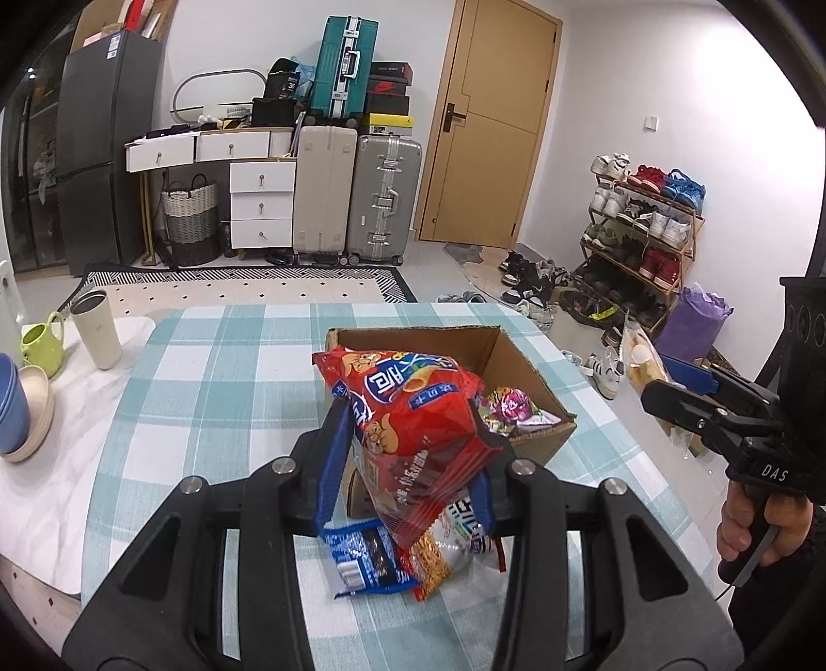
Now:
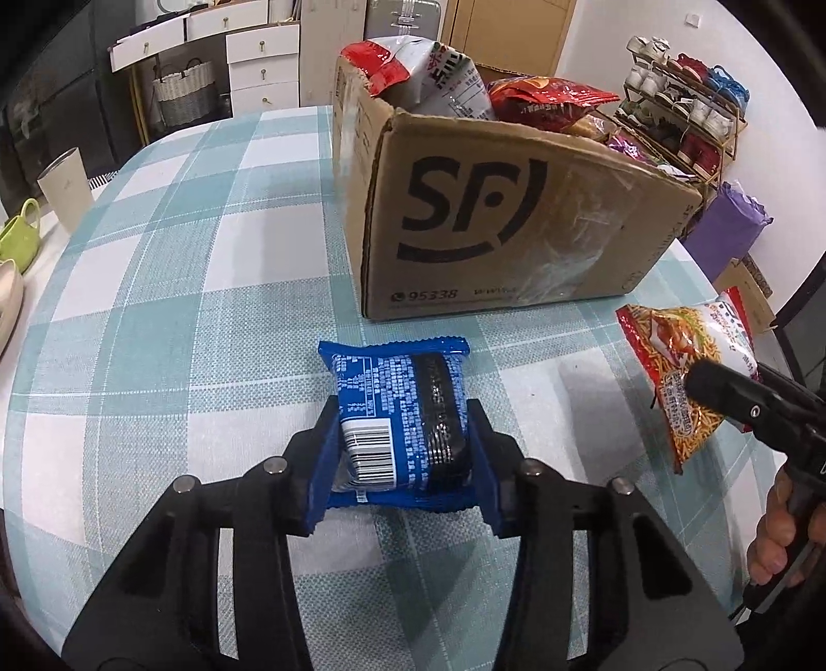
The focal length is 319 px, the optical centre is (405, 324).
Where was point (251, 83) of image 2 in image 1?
[250, 215]
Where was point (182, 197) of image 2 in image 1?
[216, 399]
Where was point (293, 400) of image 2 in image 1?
[312, 556]
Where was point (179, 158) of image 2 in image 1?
[204, 349]
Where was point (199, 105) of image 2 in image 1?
[201, 227]
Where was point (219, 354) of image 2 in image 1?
hidden
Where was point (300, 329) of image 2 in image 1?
hidden
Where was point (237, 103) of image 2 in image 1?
[236, 233]
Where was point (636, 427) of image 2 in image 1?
hidden
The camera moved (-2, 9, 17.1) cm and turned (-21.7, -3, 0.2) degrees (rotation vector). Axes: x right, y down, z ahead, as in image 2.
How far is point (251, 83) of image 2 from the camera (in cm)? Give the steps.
Match in image 1: (250, 215)
Lens distortion: too large to triangulate
Estimated depth ≈ 130.9 cm
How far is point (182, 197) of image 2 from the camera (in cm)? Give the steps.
Match in image 1: (216, 399)
Lens distortion: too large to triangulate
Estimated depth ≈ 25.9 cm
